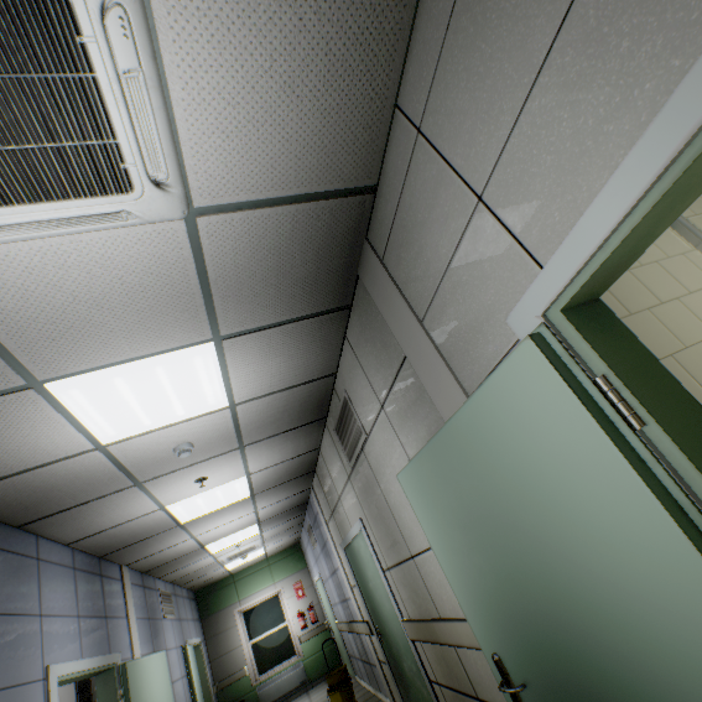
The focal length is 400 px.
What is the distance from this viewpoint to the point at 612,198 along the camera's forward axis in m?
1.02

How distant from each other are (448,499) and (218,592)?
1158 centimetres

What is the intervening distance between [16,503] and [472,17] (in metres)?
4.37

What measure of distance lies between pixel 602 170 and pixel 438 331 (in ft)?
3.49

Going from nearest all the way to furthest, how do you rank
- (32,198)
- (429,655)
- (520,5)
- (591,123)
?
(591,123), (520,5), (32,198), (429,655)

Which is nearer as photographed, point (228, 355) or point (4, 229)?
point (4, 229)

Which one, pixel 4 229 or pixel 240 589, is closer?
pixel 4 229

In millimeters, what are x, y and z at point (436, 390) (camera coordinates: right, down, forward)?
(473, 215, 2153)

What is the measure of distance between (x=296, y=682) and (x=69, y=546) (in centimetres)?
849

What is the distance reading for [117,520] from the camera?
4.52 meters

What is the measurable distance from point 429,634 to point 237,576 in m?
9.75

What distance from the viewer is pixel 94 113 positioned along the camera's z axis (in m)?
1.35

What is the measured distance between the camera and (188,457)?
397cm

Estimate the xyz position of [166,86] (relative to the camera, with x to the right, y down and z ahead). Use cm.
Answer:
(-65, -94, 142)

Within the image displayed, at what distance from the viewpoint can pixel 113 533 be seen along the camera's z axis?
478cm

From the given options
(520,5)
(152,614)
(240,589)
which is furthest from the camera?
(240,589)

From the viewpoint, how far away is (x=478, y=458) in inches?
67.1

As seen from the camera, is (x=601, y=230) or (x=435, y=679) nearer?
(x=601, y=230)

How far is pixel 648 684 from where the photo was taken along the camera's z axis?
121 centimetres

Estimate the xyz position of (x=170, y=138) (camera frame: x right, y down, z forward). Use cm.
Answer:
(-68, -81, 153)

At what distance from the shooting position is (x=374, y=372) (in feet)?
9.77

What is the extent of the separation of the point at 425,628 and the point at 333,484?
2277mm

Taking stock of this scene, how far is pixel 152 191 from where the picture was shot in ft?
5.37
